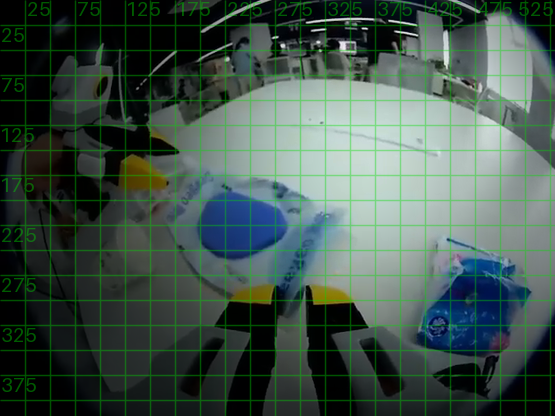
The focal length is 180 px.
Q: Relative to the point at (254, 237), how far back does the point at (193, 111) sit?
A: 143.2 in
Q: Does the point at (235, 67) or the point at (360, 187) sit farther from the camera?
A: the point at (235, 67)
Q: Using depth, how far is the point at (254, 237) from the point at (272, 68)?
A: 118.1 in
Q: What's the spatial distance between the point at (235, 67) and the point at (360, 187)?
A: 146.1 in
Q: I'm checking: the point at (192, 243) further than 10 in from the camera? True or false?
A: false
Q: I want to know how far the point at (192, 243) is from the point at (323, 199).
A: 6.1 in
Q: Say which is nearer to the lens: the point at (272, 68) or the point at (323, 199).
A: the point at (323, 199)
